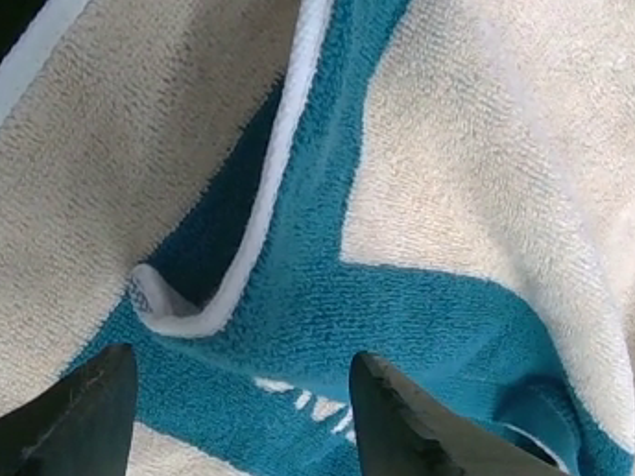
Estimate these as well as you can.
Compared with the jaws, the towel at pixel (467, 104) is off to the right.
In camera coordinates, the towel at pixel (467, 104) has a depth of 0.186 meters.
